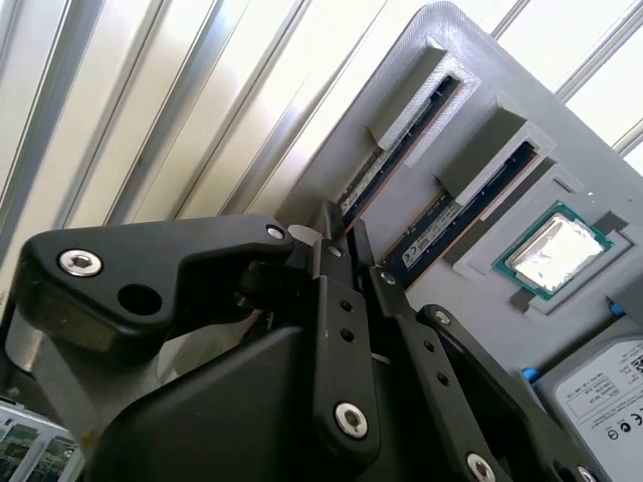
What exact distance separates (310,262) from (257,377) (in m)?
0.049

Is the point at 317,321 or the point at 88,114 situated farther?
the point at 88,114

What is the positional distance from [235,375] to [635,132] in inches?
7.21

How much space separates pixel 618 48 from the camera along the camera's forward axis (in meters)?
0.145

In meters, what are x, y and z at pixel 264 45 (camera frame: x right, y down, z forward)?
(-0.020, -0.069, 0.140)

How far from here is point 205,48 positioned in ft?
0.461

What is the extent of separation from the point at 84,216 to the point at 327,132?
11.1cm

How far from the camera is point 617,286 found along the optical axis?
0.627ft

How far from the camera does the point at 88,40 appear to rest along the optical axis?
13.9 centimetres

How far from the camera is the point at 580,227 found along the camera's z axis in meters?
0.161

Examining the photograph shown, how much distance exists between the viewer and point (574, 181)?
153 mm

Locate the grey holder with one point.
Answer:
(443, 45)

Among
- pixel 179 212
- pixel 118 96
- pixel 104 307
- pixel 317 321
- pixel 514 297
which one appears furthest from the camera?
pixel 514 297

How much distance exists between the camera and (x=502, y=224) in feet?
0.527

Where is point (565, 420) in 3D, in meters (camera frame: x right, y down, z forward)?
(0.121, 0.089, 0.194)

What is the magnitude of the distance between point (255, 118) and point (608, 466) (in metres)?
0.210

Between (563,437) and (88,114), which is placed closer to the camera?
(563,437)

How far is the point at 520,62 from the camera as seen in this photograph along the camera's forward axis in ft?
0.477
